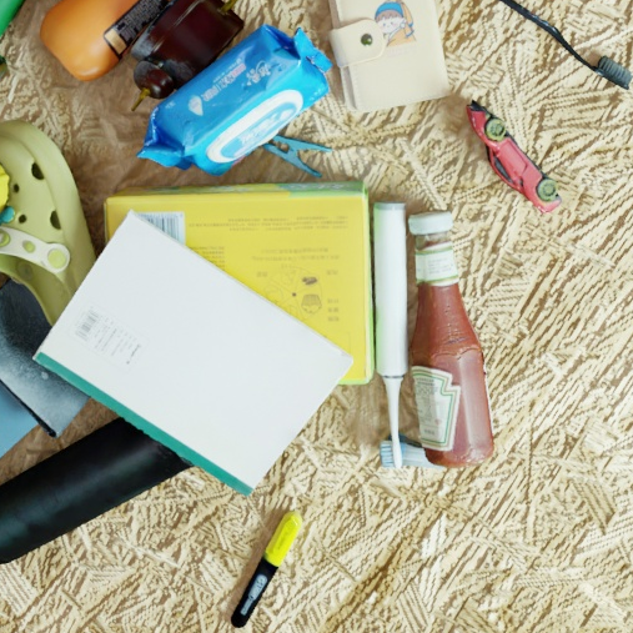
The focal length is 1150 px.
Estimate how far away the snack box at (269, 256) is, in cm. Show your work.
Endpoints: (105, 234), (371, 234)
True size ≈ 21.6 cm
Size in the image = 371 − 105 = 266 px
Depth = focal length × true size ÷ size in the image = 1150 × 21.6 ÷ 266 = 93.4 cm
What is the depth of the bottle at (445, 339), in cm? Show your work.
Endpoints: (427, 212), (460, 466)
True size ≈ 20.7 cm
Size in the image = √((460 − 427)² + (466 − 212)²) = 256 px
Depth = focal length × true size ÷ size in the image = 1150 × 20.7 ÷ 256 = 93.0 cm
